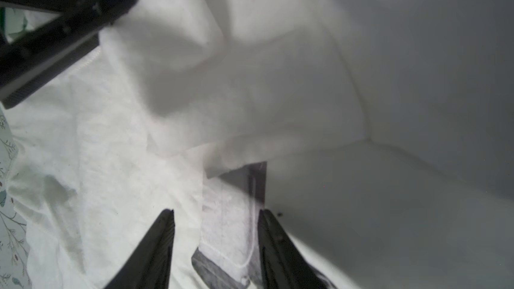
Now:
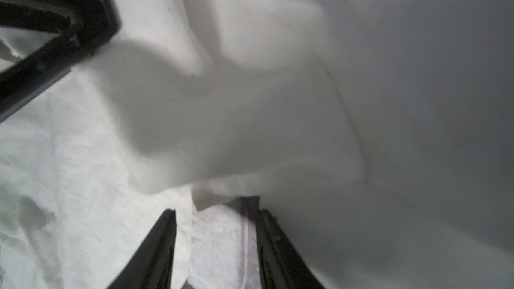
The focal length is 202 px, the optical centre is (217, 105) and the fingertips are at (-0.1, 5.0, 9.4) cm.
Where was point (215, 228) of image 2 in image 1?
[224, 196]
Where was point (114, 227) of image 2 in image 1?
[130, 200]
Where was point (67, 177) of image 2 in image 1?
[87, 153]
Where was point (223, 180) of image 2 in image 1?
[233, 144]
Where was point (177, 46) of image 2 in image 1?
[193, 15]
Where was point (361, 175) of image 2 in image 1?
[363, 133]
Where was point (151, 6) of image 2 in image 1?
out of view
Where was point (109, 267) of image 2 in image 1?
[125, 239]
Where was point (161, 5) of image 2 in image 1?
out of view
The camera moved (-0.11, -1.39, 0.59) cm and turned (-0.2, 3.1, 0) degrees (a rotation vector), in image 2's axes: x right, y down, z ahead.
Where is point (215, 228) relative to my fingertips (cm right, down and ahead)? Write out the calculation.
Same point in image 1: (224, 196)
Lens distortion: small
Without the rotation = (224, 196) rotated by (0.2, -3.1, 0) degrees = (213, 195)
Shift in y = 195 - 228 = -33 px
Pixels from centre = 195 - 105 = 90 px
Depth = (focal length · move down - pixels from centre · move ahead) / shift = (202 · (-1.39) - 90 · 0.59) / (-33) = (-280.78 - 53.1) / (-33) = -333.88 / (-33) = 10.1 cm
Right of the camera ≈ -0.1 cm
Down from the camera ≈ 5.7 cm
Offset = (right, down, depth) - fingertips = (-0.1, 5.7, 10.1) - (-0.1, 5.0, 9.4) = (0.0, 0.7, 0.7) cm
Between the fingers? yes
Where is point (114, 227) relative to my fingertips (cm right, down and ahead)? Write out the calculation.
Same point in image 1: (130, 200)
Lens distortion: small
Without the rotation = (130, 200) rotated by (0.2, -3.1, 0) degrees = (117, 202)
Shift in y = 202 - 227 = -25 px
Pixels from centre = 202 - 105 = 97 px
Depth = (focal length · move down - pixels from centre · move ahead) / shift = (202 · (-1.39) - 97 · 0.59) / (-25) = (-280.78 - 57.23) / (-25) = -338.01 / (-25) = 13.5 cm
Right of the camera ≈ -6.9 cm
Down from the camera ≈ 7.6 cm
Offset = (right, down, depth) - fingertips = (-6.9, 7.6, 13.5) - (-0.1, 5.0, 9.4) = (-6.8, 2.6, 4.1) cm
Between the fingers? no
